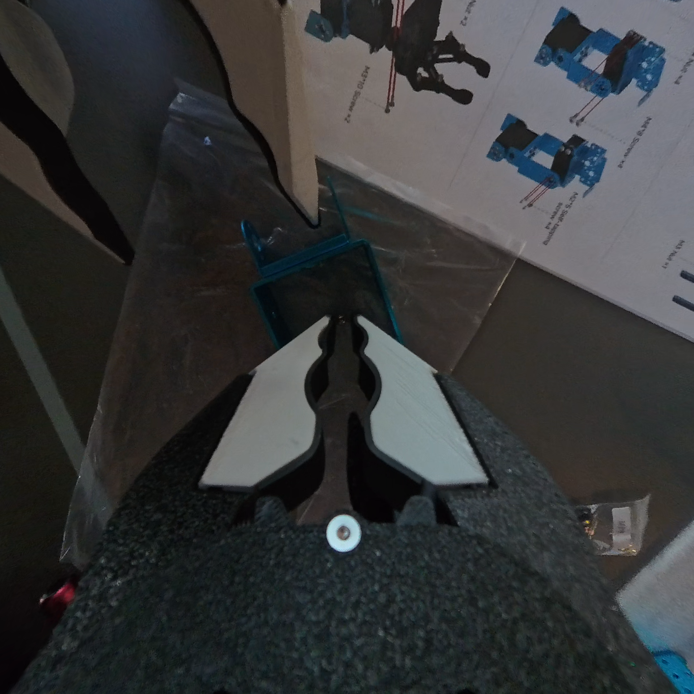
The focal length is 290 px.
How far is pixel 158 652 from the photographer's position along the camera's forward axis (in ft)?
0.129

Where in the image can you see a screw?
(341,319)

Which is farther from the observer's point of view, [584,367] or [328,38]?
[584,367]

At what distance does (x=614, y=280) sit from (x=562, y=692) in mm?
174

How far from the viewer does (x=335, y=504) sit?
0.607ft

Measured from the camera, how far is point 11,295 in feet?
0.507

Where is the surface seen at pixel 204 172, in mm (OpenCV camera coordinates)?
(-68, -83, 139)

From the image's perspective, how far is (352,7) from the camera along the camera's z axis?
0.400ft

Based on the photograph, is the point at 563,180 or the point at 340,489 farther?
the point at 340,489

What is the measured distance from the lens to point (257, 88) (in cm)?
8.1

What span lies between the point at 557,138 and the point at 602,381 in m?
0.126

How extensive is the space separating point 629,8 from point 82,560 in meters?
0.417

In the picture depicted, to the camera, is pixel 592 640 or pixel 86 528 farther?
pixel 86 528

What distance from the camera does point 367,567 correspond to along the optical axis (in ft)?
0.155

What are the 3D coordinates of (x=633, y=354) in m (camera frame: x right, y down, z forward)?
(0.155, 0.004, 0.157)

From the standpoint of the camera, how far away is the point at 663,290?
0.487 ft

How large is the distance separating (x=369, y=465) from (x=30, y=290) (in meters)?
0.200

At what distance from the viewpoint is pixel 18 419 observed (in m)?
0.173
